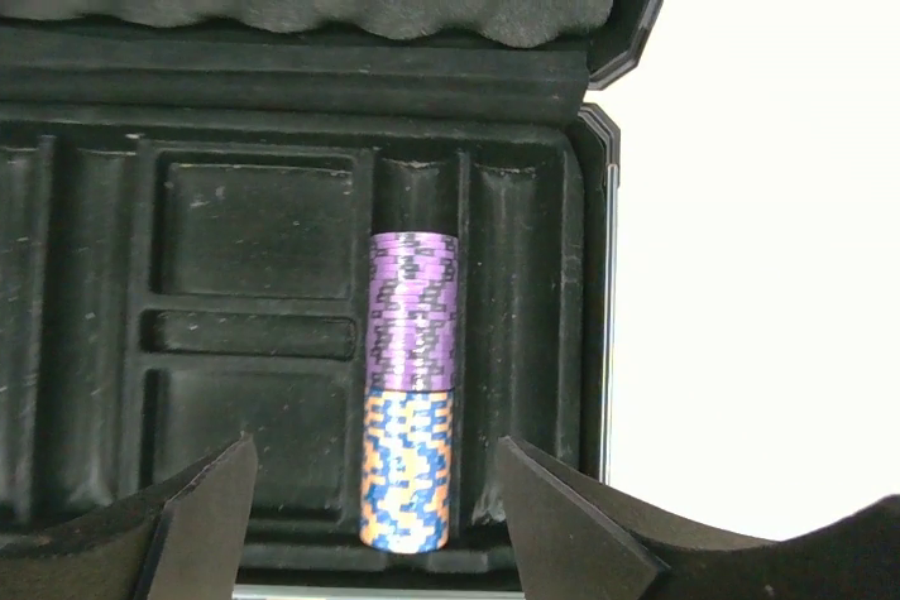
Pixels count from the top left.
How far are you from the open briefcase at (x=244, y=229)? Measure from the fingertips.
The fingertips are 0.159 metres from the open briefcase at (x=244, y=229).
